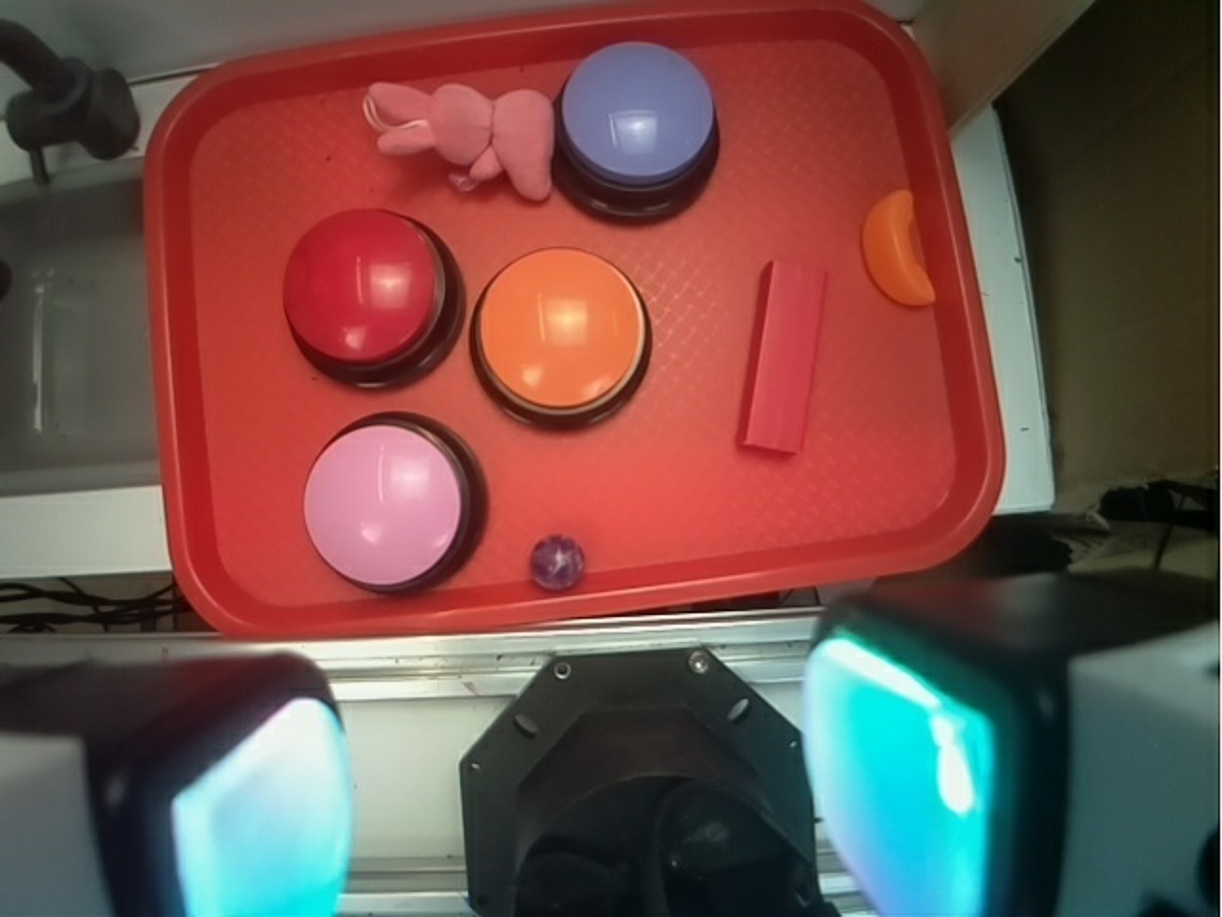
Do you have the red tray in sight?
yep

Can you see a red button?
yep

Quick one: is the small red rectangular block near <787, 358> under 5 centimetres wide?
yep

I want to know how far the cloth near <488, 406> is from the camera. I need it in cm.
no cloth in view

